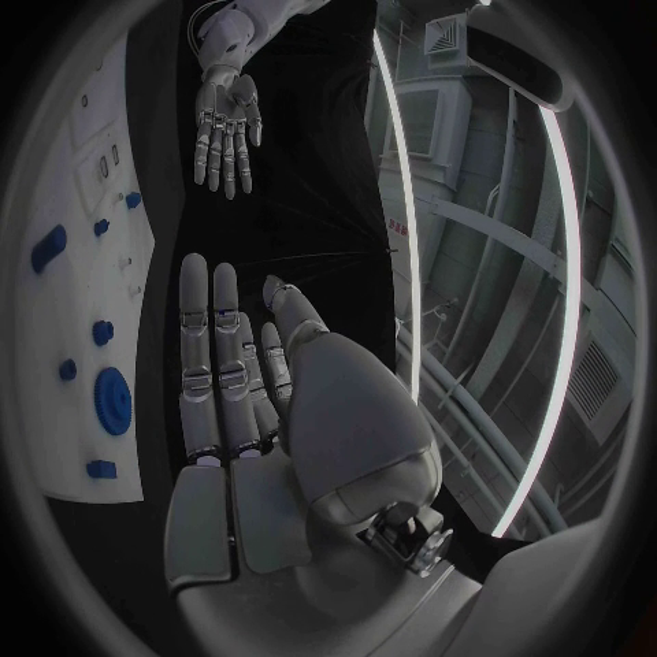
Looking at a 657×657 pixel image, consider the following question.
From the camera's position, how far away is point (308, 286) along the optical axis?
2.672 feet

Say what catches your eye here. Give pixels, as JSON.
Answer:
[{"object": "gear", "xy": [112, 400]}]
